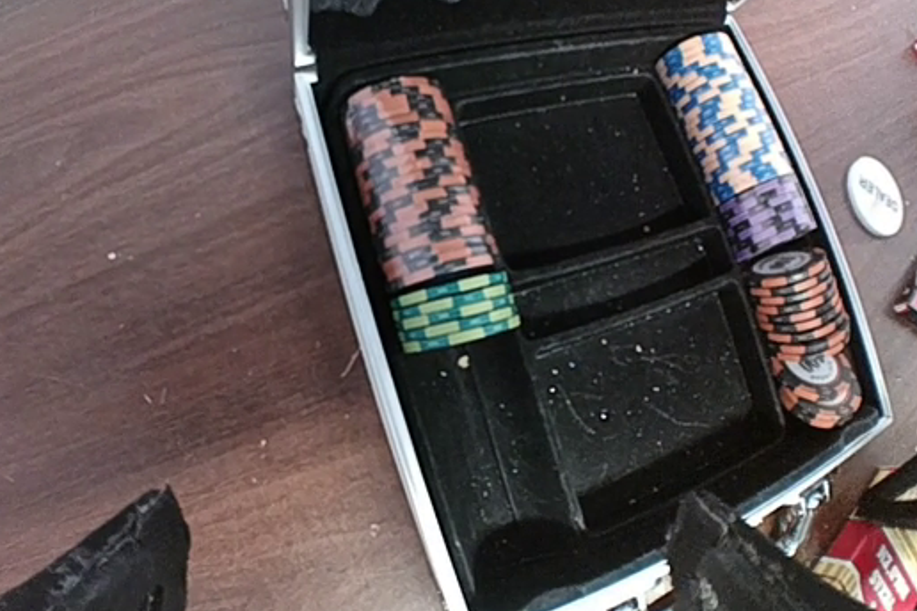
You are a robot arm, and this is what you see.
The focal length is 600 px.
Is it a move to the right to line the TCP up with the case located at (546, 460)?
yes
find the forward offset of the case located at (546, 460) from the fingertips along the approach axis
3 inches
